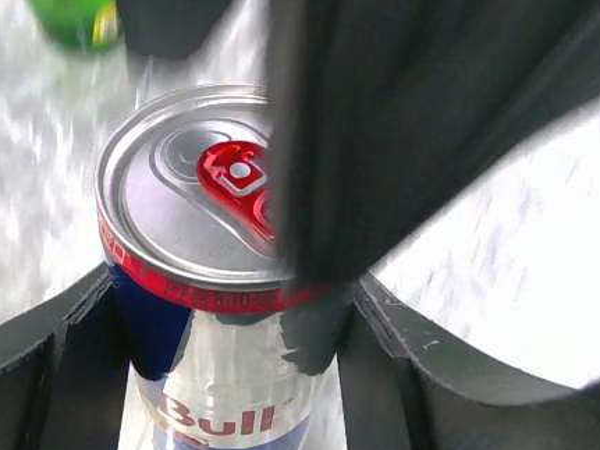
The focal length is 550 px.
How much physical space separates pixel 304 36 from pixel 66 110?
33.3cm

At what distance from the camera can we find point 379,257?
0.068m

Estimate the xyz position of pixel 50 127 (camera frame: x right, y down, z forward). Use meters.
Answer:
(-0.154, -0.060, 0.325)

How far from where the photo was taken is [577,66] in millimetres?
56

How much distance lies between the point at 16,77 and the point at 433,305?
0.297 m

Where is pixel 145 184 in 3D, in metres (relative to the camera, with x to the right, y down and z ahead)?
(-0.027, -0.007, 0.095)

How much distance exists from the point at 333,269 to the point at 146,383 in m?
0.075

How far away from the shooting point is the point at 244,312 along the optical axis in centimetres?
8.9

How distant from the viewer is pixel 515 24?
0.163 feet

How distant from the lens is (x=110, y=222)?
8.8 cm

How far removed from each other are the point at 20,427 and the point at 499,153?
0.225 ft

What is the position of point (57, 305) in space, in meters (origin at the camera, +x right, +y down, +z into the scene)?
(-0.046, 0.015, 0.102)

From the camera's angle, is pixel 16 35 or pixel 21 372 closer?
pixel 21 372

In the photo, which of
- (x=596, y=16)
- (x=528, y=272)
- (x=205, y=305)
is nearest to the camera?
(x=596, y=16)

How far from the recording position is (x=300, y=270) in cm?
6.6

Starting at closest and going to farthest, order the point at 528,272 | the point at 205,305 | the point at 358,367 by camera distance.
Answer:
the point at 205,305
the point at 358,367
the point at 528,272

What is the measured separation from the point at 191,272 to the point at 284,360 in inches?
1.22

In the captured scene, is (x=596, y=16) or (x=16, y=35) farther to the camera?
(x=16, y=35)

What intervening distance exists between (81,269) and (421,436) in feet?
0.811

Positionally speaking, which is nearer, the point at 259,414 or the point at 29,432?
the point at 29,432

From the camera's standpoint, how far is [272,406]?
0.118 meters

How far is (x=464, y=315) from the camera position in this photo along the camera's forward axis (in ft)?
0.983

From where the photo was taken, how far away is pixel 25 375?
7.1 centimetres
